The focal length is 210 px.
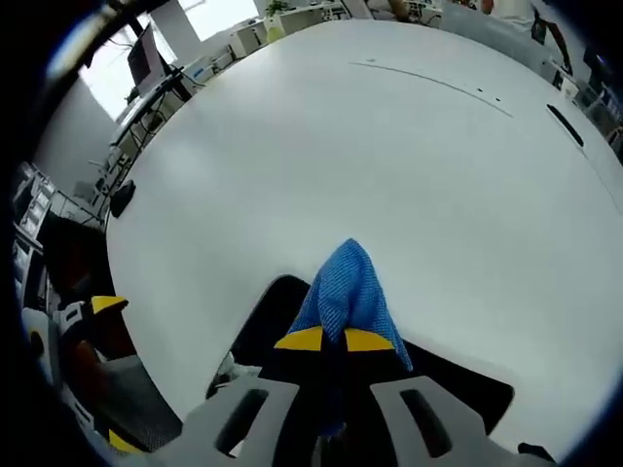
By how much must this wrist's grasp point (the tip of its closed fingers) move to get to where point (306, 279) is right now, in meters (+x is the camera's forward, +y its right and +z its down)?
(0.022, -0.023, -0.022)

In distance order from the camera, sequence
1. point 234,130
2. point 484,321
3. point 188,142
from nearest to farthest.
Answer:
1. point 484,321
2. point 234,130
3. point 188,142

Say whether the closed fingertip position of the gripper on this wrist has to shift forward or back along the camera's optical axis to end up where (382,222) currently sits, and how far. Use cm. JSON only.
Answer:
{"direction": "forward", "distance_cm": 2.8}

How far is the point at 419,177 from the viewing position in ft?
0.54

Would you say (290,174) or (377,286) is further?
(290,174)

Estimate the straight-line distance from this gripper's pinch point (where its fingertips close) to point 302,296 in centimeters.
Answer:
3.1

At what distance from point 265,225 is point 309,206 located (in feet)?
0.14

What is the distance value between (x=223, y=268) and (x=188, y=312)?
0.07 meters

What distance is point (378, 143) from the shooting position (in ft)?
0.61

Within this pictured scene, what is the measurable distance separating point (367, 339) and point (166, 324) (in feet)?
0.70

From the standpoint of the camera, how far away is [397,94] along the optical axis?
217mm

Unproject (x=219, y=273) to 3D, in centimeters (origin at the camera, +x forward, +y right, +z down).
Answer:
(17.1, -9.4, 3.6)

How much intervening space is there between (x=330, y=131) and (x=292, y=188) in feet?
0.27

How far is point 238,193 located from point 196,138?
20.9 centimetres

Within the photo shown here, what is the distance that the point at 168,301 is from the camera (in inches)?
6.85

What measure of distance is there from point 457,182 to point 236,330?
0.23m

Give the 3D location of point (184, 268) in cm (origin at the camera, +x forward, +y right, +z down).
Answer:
(18.3, -14.7, 3.5)

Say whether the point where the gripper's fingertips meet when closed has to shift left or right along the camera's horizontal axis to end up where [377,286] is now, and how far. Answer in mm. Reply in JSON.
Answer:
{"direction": "right", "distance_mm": 21}

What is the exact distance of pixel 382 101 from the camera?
0.21 metres

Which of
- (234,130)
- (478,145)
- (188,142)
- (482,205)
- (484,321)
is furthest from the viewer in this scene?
(188,142)

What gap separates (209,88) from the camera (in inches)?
16.97

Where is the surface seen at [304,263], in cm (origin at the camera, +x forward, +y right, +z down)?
(15.6, -1.3, 2.1)

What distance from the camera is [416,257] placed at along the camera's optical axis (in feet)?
0.46

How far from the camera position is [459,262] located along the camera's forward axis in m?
0.13

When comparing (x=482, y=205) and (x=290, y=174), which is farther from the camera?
(x=290, y=174)

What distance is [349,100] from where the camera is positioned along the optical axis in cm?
22.7

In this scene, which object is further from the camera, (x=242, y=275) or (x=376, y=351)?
(x=242, y=275)
